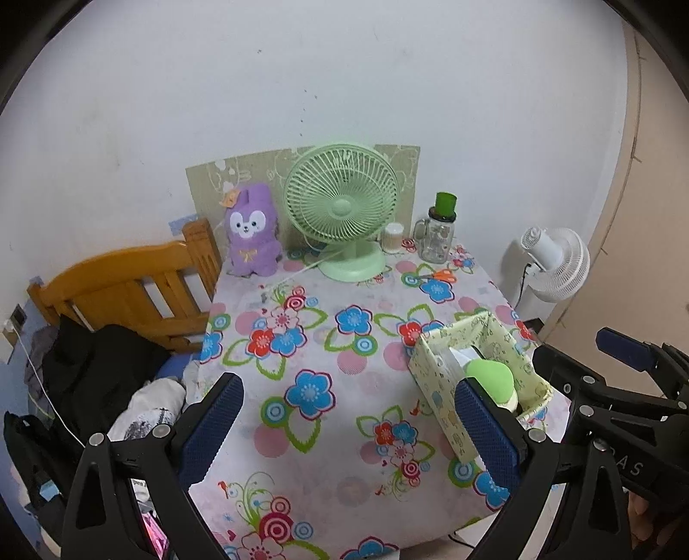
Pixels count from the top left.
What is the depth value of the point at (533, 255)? 72.2 centimetres
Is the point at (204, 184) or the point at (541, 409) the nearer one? the point at (541, 409)
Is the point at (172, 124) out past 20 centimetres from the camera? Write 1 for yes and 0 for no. 1
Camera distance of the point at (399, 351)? 48.3 centimetres
